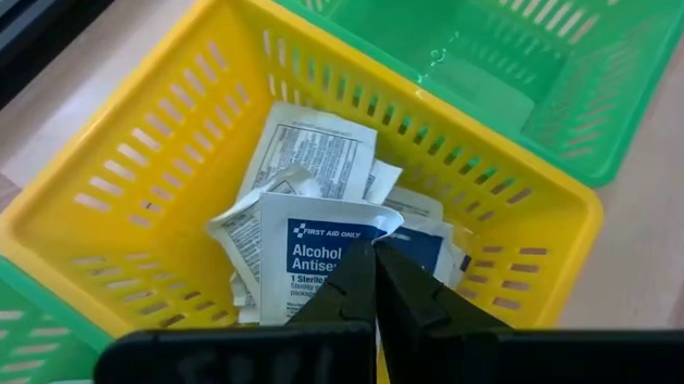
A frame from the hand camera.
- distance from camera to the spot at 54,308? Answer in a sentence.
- The range from the camera to the spot at 54,308 is 9.8 cm.
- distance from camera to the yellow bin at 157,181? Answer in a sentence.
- The range from the camera to the yellow bin at 157,181 is 14.4 cm.
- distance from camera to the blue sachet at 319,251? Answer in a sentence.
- The range from the camera to the blue sachet at 319,251 is 11.5 cm.
